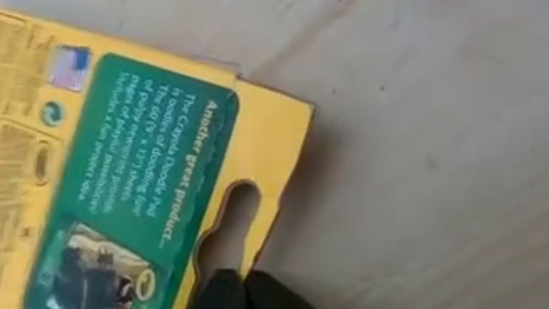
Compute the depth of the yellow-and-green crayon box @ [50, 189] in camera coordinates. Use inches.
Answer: About 4.5 inches
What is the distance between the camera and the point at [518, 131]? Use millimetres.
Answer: About 97 millimetres
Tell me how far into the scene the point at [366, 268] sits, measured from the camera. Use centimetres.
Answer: About 10.3 centimetres
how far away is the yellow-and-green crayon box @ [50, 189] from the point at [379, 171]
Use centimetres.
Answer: About 6.9 centimetres
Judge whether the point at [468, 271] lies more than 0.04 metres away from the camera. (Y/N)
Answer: Y
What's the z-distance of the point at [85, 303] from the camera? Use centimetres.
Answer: About 10.8 centimetres
